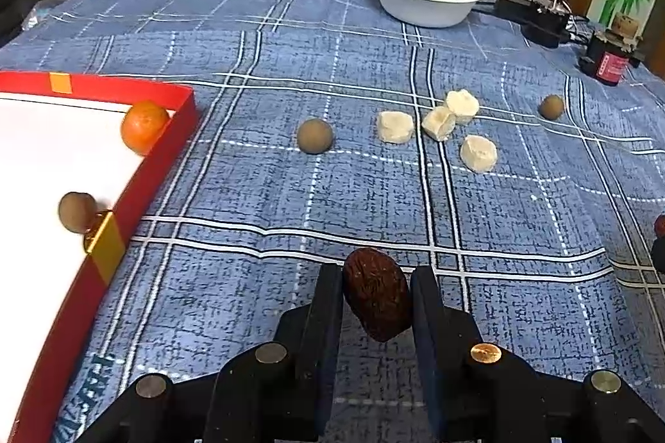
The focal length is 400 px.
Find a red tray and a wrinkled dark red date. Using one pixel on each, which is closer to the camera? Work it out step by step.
Red tray: at (135, 197), depth ≈ 18.5 cm
Wrinkled dark red date: at (377, 292), depth ≈ 10.8 cm
Compare the depths: 10.8 < 18.5
Closer to the camera: wrinkled dark red date
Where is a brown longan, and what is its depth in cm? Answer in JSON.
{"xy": [75, 211], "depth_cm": 16.3}
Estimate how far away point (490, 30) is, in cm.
46.7
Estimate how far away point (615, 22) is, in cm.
37.8
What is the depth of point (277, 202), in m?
0.22
